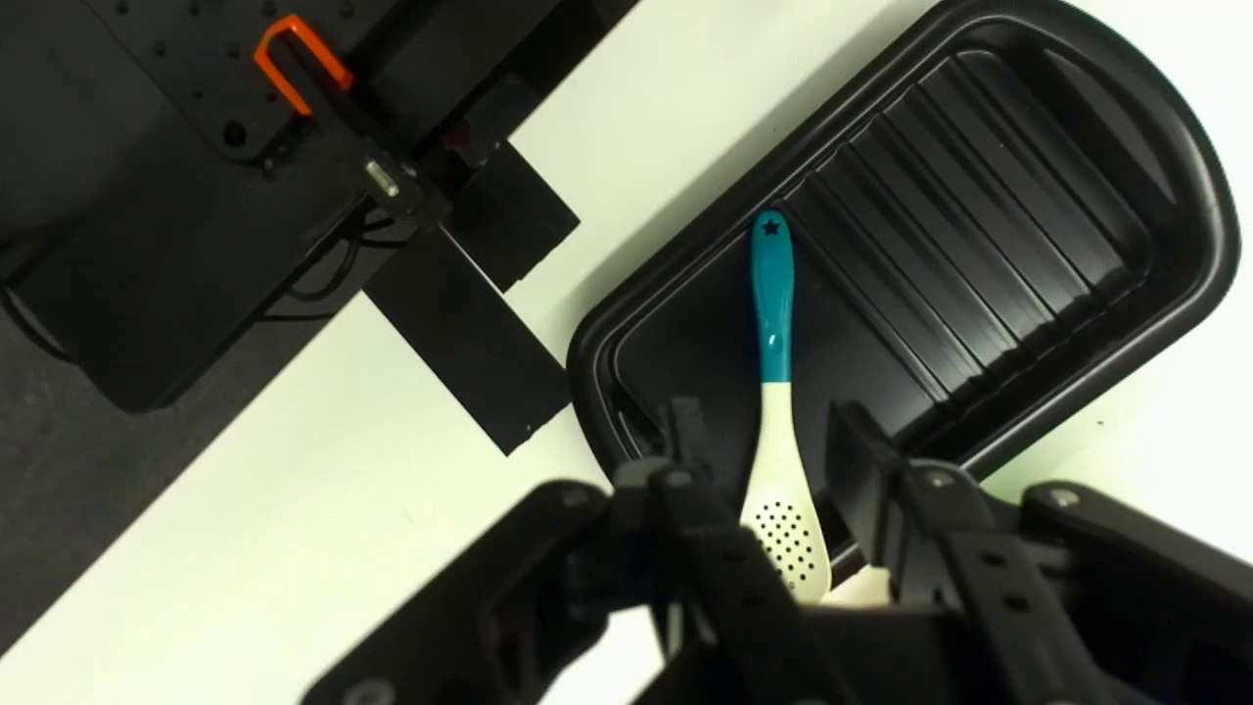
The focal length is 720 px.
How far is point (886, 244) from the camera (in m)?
0.302
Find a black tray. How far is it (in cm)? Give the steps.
Position in the image: (994, 187)
Endpoints: (775, 150), (1033, 441)
Size in the image = √((1033 - 775)² + (441 - 150)²) = 389 px
Physical size ≈ 15.4 cm
Depth = focal length × physical size / size in the image = 720 × 15.4 / 389 = 28.5 cm
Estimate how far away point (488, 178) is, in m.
0.327
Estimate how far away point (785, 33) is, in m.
0.301
